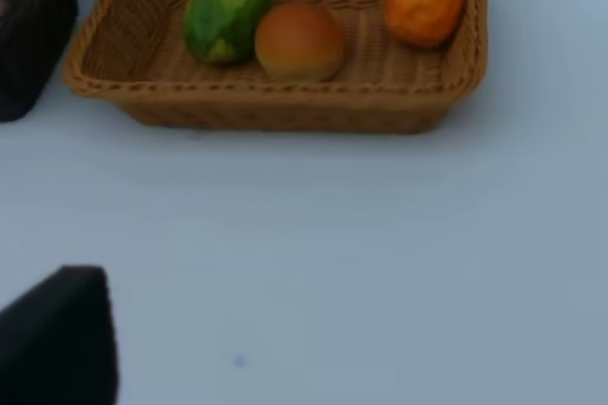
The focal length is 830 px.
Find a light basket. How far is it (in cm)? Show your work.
Pixel: (286, 102)
Edge pixels: (79, 33), (487, 33)
Apparent span = 487 - 79 = 408 px
True span: about 29.4 cm
Depth = focal length * true span / apparent span = 830 * 29.4 / 408 = 59.8 cm
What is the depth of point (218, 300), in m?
0.517
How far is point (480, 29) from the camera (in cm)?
58.9
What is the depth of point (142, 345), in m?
0.498
